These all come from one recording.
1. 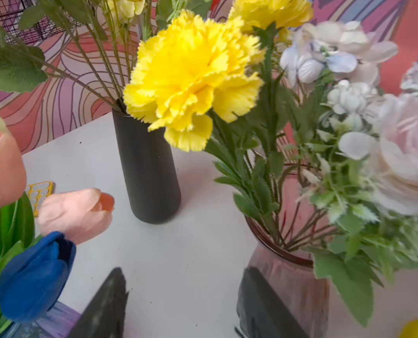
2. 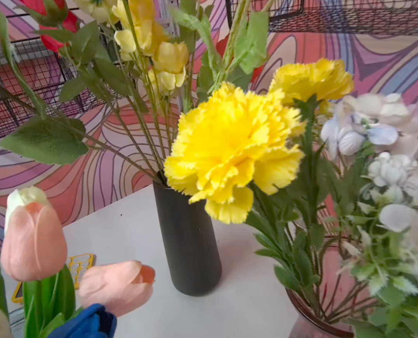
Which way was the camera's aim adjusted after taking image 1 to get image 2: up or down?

Up.

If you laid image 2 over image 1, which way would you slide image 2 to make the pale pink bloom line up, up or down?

Up.

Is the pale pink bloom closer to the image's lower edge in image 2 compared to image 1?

Yes.

